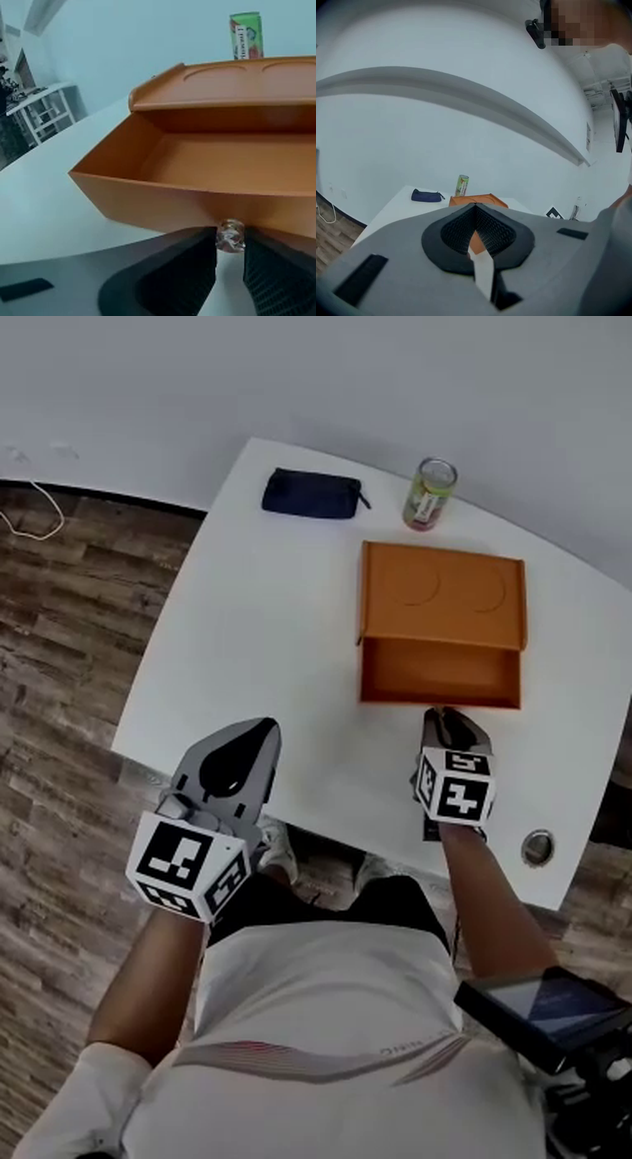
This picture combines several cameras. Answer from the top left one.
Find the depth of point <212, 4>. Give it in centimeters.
44.6 cm
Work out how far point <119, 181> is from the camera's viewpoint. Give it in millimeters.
135 mm
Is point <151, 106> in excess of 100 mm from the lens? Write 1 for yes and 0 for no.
1
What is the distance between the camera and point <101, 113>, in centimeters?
47.9 cm
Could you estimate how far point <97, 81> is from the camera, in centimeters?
130.9 cm
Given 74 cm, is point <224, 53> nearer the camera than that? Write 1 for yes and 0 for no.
1
